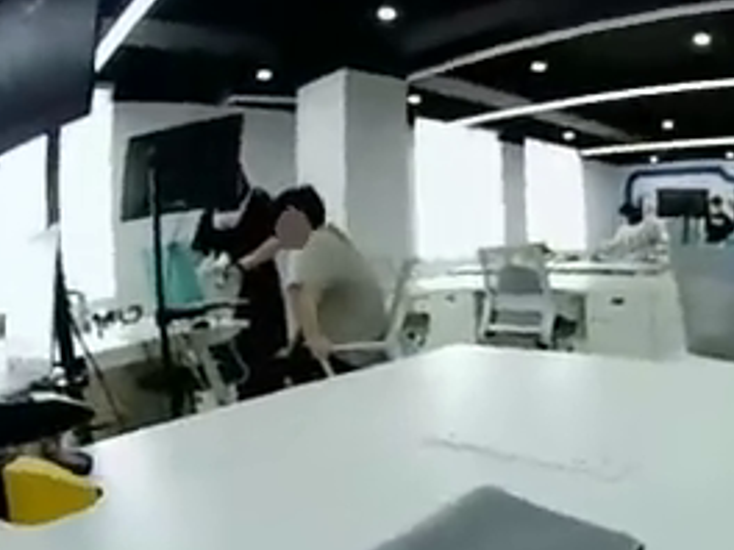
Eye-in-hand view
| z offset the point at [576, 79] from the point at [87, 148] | 1.10m. |
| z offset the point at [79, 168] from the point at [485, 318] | 0.59m. |
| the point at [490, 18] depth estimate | 3.84m. |
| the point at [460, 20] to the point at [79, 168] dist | 2.89m. |
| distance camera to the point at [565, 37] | 3.99m. |
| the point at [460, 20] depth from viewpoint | 3.88m. |
